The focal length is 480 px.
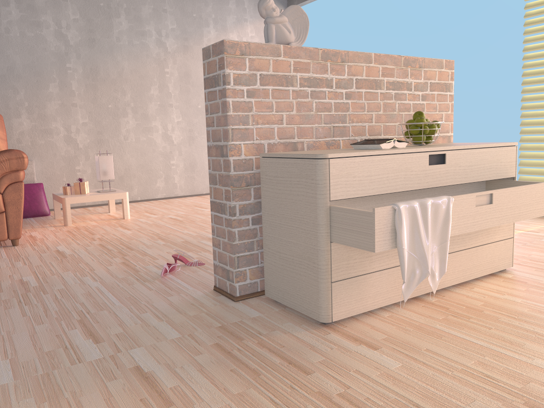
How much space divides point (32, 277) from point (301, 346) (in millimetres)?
1624

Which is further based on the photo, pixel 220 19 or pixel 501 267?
pixel 220 19

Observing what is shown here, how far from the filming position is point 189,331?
5.60ft

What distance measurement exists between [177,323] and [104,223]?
2.54 meters

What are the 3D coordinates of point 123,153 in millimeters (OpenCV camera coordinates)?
(-1643, -562, 5301)

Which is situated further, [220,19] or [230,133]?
[220,19]

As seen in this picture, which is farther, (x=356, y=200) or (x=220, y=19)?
(x=220, y=19)

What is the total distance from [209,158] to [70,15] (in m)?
3.75

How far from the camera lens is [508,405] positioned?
3.87 ft

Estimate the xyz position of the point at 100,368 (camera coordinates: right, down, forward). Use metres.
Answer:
(-0.52, 0.50, 1.45)

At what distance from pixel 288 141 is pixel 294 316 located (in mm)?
744

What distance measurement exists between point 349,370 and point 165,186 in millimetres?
4519

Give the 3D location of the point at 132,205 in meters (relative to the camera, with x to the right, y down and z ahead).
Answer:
(-1.52, 0.01, 5.20)

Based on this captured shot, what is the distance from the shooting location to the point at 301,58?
2.07m

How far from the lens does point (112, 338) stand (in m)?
1.67

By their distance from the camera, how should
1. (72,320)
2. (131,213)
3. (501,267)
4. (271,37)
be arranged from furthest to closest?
1. (131,213)
2. (501,267)
3. (271,37)
4. (72,320)

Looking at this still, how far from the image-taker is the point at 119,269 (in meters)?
2.58

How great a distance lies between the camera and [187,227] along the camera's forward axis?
3732 mm

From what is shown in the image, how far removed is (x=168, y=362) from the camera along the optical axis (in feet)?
4.82

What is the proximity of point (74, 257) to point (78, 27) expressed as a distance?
306cm

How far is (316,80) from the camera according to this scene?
6.96 ft

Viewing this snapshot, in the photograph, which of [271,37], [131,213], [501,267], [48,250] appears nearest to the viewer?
[271,37]

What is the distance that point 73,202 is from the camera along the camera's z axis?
4.00m
